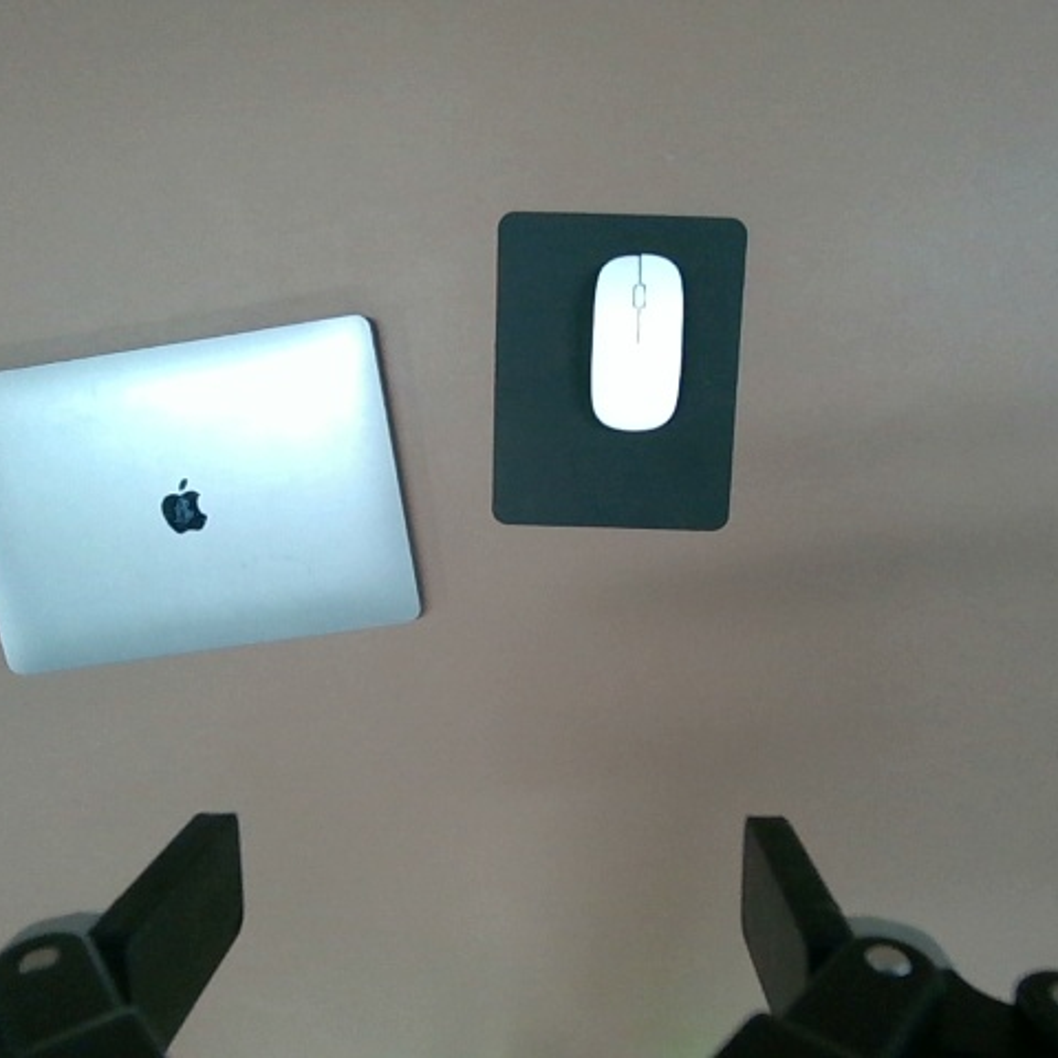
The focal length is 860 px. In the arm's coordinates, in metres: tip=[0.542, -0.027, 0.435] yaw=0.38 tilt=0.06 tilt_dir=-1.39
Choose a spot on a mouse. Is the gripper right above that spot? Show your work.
Mouse: at (638, 307)
Where the gripper would land: (537, 537)
Offset right in the image: about 0.068 m
Offset up in the image: about 0.152 m
Image right, in the arm's axes = (cos(yaw), sin(yaw)) = (cos(0.38), sin(0.38)) = (0.929, 0.371)
Image up, in the arm's axes = (-sin(yaw), cos(yaw)) = (-0.371, 0.929)
Move = offset right * image right + offset up * image up = 0.068 * (0.929, 0.371) + 0.152 * (-0.371, 0.929) = (0.007, 0.166) m
Goal = tip + move = (0.542, -0.027) + (0.007, 0.166) = (0.549, 0.139) m
Distance to move = sqrt(0.007^2 + 0.166^2) = 0.166 m
Lined up (within 0.02 m)? 0.166 >= 0.02, so no
